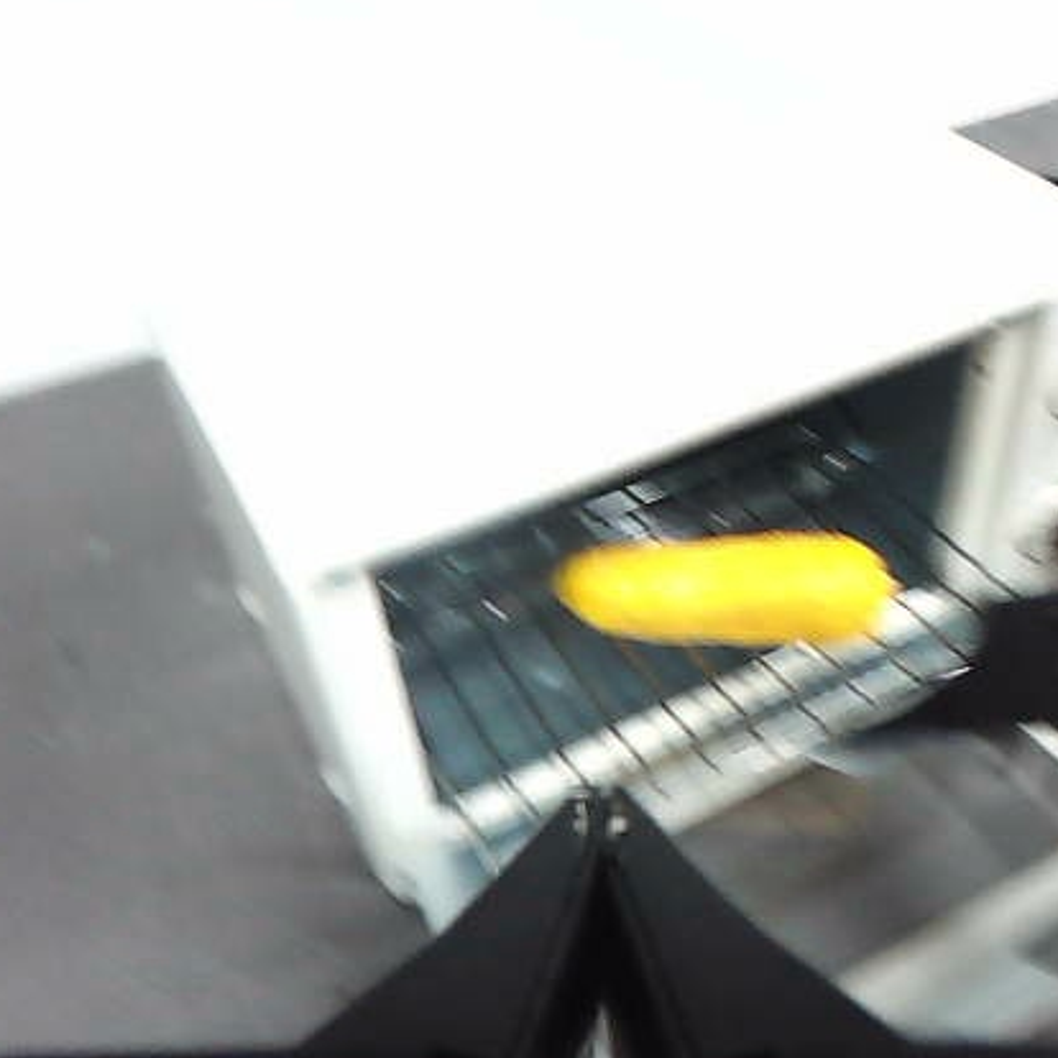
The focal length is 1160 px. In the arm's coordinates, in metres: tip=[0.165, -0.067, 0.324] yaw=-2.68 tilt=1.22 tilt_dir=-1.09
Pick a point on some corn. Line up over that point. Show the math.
Corn: pixel (775, 589)
Going straight down, the gripper lands: below the picture
Gap right in the picture ≈ 0.054 m
Gap up in the picture ≈ 0.273 m
Picture right, in the arm's axes = (cos(yaw), sin(yaw)) = (cos(-2.68), sin(-2.68)) = (-0.895, -0.445)
Picture up, in the arm's axes = (-sin(yaw), cos(yaw)) = (0.445, -0.895)
Move = gap right · picture right + gap up · picture up = 0.054 · (-0.895, -0.445) + 0.273 · (0.445, -0.895) = (0.073, -0.268) m
Target = tip + move = (0.165, -0.067) + (0.073, -0.268) = (0.238, -0.335) m
Length of the move = √(0.073² + (-0.268)²) = 0.278 m
Lined up before moving (within 0.02 m)? 0.278 ≥ 0.02, so no
